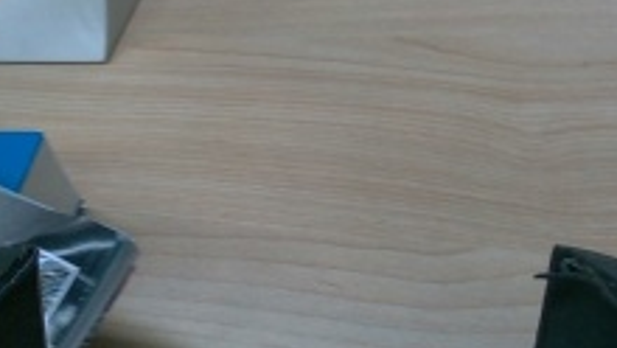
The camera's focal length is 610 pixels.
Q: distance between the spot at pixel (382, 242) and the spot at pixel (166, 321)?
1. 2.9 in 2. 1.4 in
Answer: 1
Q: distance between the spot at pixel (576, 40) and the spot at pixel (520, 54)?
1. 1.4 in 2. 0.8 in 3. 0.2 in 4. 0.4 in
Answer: 2
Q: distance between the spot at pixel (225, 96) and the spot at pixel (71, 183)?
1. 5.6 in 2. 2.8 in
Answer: 2
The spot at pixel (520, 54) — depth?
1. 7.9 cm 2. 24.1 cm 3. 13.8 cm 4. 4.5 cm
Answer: 2
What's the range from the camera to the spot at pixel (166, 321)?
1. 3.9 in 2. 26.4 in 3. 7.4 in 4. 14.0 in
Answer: 3
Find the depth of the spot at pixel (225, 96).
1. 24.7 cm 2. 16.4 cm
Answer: 1
